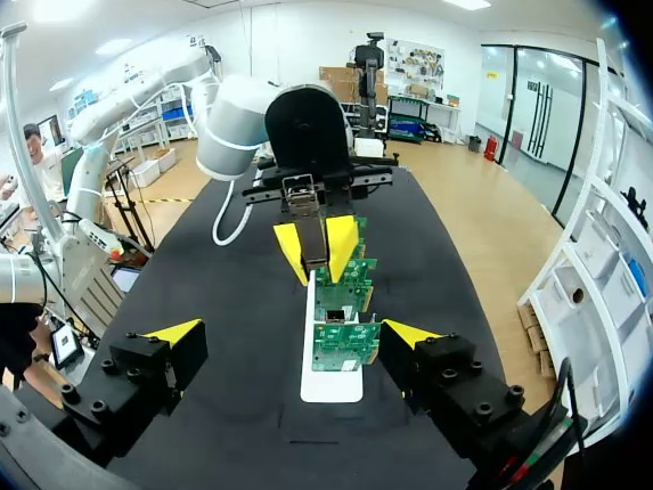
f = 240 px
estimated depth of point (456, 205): 2.06 metres
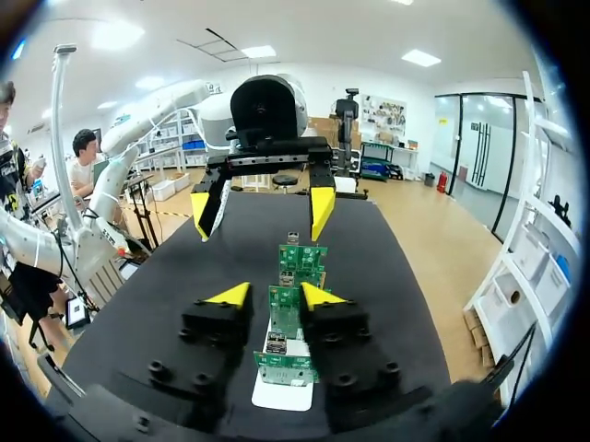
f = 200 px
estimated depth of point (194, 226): 0.58 metres
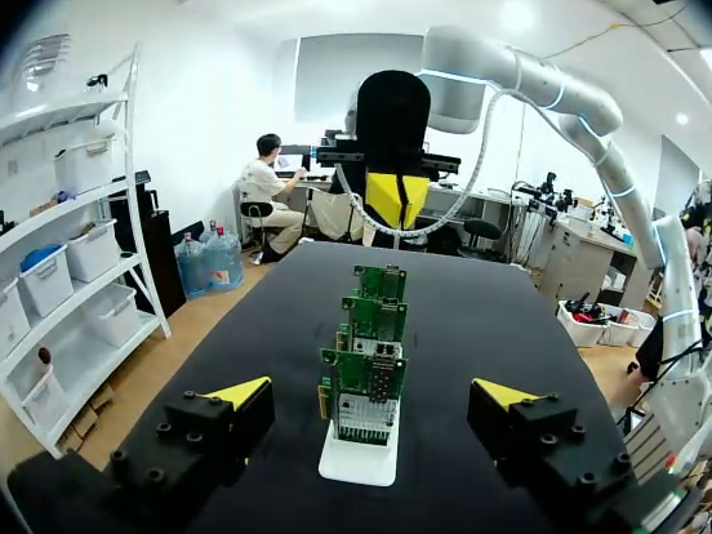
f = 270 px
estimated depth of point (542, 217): 2.04 metres
